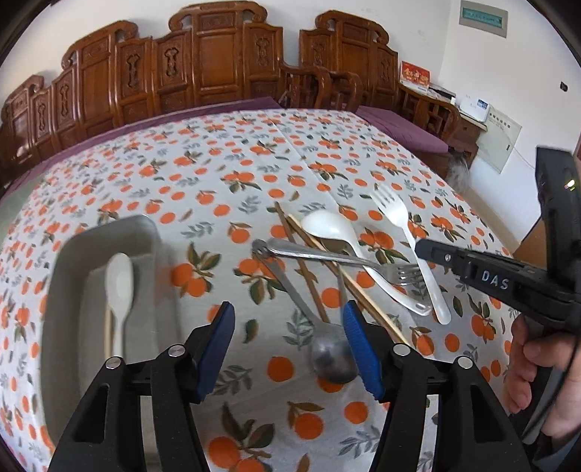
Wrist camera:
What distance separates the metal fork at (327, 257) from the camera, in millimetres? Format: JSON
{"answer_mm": 229}

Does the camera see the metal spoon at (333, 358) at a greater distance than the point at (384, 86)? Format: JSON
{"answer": false}

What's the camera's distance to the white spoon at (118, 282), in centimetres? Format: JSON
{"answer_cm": 16.9}

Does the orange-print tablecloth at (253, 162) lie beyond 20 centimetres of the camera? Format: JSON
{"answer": true}

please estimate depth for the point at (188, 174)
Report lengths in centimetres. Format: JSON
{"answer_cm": 32.7}

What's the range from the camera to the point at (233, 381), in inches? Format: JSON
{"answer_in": 5.6}

